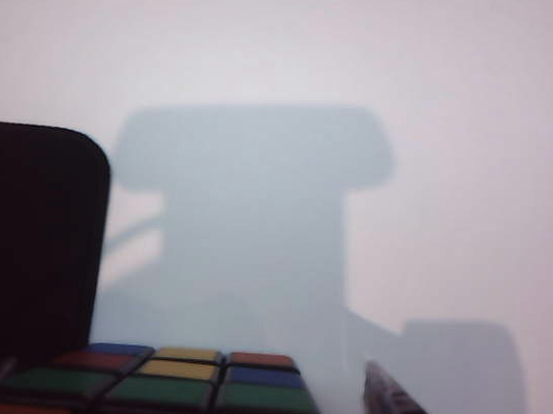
- the cube at pixel 155,386 fingertip range: 0.9 cm
